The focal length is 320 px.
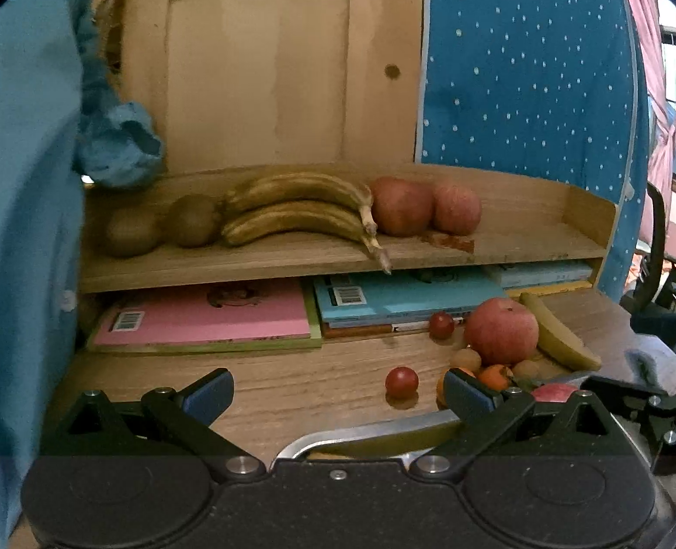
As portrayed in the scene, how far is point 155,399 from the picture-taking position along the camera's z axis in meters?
0.084

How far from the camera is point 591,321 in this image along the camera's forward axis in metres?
0.317

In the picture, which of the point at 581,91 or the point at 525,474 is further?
the point at 581,91

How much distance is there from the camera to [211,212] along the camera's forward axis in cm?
28.5

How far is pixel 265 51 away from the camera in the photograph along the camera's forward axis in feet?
0.953

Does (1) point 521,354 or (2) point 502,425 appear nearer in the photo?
(2) point 502,425

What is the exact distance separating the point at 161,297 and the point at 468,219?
335 millimetres

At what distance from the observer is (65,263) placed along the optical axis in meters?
0.201

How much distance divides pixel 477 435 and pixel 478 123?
422 millimetres

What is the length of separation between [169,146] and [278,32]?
0.177 m

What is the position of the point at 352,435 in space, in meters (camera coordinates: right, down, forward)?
(0.009, 0.099, 0.184)

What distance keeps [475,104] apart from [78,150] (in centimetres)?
46.2

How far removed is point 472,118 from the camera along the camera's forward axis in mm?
370

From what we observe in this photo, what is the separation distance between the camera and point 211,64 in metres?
0.285

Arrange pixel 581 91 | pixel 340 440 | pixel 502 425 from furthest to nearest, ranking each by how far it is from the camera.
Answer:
pixel 581 91 → pixel 340 440 → pixel 502 425

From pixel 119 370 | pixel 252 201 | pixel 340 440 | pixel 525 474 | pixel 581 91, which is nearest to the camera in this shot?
pixel 525 474

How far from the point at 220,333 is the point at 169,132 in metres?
0.236

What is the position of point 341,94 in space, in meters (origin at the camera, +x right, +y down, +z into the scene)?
(0.004, -0.203, 0.328)

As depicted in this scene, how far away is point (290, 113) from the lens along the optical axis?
331 mm

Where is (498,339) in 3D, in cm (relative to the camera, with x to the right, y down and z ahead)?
(12.9, 5.1, 23.6)

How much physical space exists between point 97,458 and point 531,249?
1.356 ft

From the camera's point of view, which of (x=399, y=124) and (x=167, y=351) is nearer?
(x=167, y=351)

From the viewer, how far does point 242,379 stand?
240 millimetres
